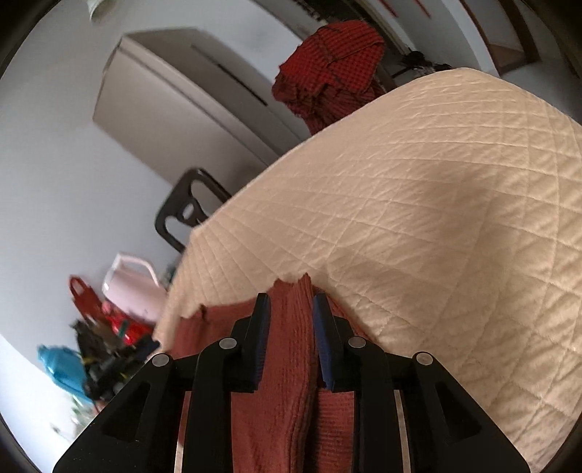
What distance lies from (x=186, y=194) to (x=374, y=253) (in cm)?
83.3

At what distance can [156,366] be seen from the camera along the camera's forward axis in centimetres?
6.1

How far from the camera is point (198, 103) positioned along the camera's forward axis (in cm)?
82.6

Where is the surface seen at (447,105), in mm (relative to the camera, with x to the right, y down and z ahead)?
(203, -179, 192)

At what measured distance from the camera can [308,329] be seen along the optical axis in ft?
0.520

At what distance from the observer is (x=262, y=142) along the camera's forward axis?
973 mm

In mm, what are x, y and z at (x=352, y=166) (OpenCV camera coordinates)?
(82, -101, 271)

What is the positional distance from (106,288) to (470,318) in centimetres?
75.6

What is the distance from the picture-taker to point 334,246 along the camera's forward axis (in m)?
0.216

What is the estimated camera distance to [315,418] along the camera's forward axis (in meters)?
0.113

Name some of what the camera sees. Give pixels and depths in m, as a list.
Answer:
- pink jug (131,287): 0.520 m
- quilted cover (418,218): 0.158 m

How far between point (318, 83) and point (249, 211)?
0.530m

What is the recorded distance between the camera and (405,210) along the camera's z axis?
0.173m

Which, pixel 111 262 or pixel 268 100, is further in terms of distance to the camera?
pixel 268 100

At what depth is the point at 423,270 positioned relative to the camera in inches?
5.27

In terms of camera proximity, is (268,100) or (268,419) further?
(268,100)

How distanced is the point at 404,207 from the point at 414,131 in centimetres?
12.4

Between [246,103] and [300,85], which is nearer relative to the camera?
[300,85]
